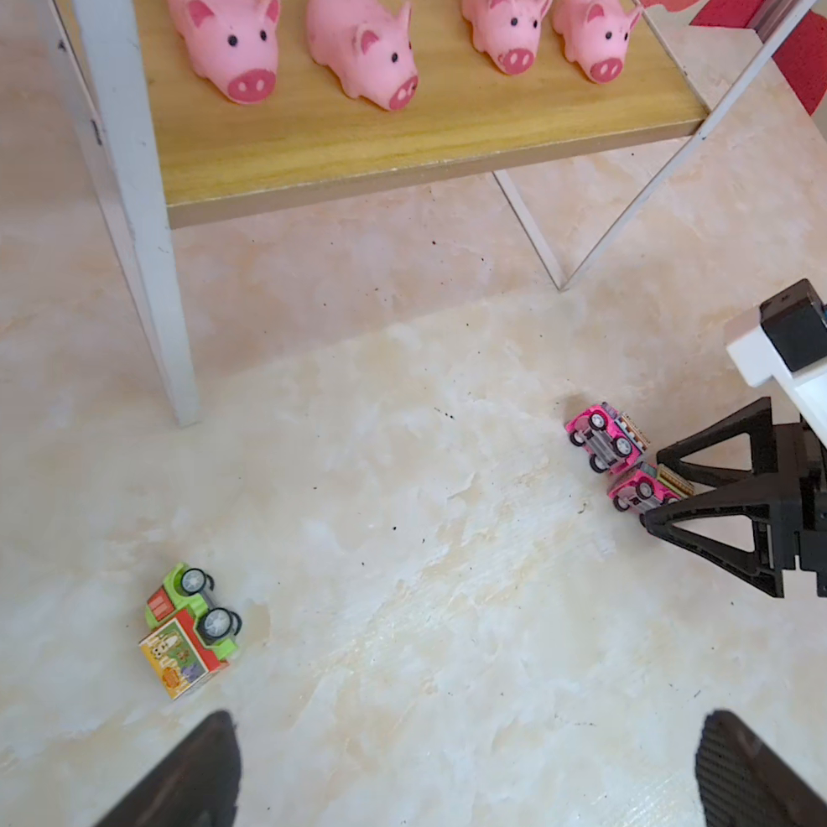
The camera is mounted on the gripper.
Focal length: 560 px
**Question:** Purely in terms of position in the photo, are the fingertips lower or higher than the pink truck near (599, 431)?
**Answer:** lower

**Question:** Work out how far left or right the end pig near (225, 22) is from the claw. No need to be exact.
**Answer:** left by 8 cm

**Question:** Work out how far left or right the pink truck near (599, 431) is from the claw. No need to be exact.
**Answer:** right by 8 cm

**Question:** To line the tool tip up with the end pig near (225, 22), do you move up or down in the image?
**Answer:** up

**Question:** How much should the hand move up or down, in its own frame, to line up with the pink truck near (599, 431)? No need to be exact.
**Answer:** down by 9 cm

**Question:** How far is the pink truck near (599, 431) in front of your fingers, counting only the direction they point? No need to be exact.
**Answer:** approximately 27 cm

